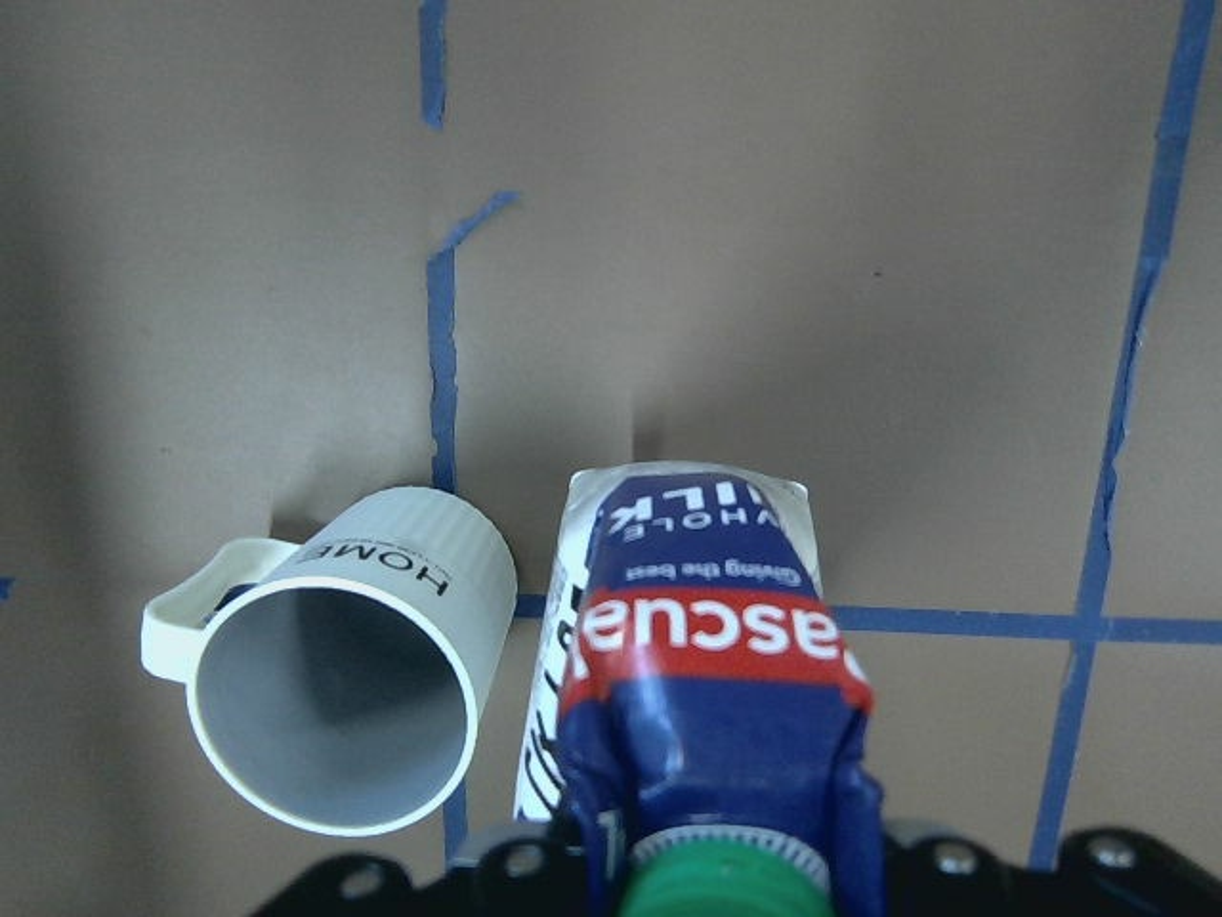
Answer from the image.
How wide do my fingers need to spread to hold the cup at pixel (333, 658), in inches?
Approx. 4.7 inches.
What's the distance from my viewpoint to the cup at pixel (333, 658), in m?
Approx. 0.322 meters.
